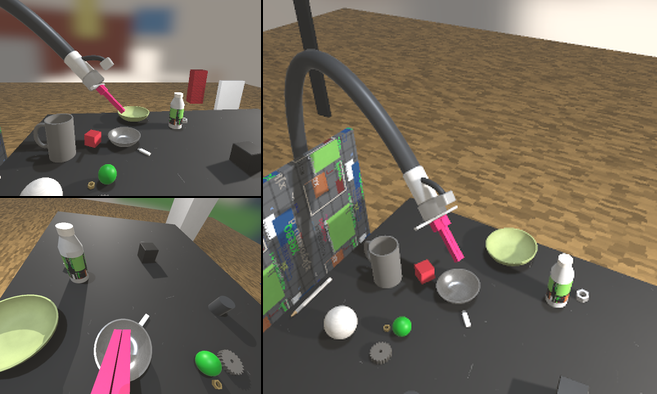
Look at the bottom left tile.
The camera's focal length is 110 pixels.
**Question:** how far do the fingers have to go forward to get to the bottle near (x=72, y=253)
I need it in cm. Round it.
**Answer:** Looking down the gripper's axis, the fingertips are behind the bottle near (x=72, y=253) by 11 cm.

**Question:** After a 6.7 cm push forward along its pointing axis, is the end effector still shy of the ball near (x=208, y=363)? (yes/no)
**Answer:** No

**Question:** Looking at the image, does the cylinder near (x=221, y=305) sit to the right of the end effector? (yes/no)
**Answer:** Yes

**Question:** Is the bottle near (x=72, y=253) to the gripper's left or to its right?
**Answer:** Compared with the jaws, the bottle near (x=72, y=253) is off to the left.

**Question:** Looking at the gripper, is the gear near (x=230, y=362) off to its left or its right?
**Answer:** In the photo, the gear near (x=230, y=362) is found to the right of the gripper.

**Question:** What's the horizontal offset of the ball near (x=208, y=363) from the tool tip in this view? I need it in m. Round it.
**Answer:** The sideways correction needed to align the end effector with the ball near (x=208, y=363) is 0.14 m to the right.

